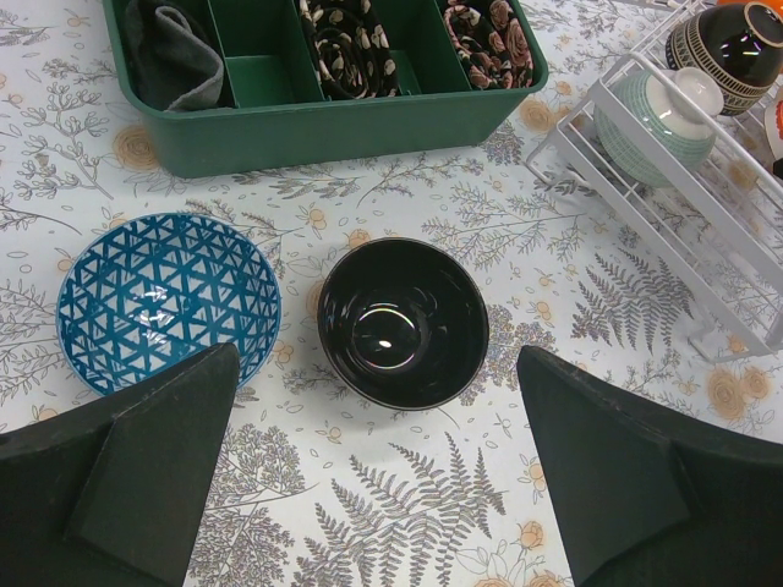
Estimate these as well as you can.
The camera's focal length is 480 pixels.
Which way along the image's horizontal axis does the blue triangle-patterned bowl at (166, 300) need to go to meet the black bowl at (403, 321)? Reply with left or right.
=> right
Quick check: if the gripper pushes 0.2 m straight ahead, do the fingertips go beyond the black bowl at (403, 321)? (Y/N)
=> Y
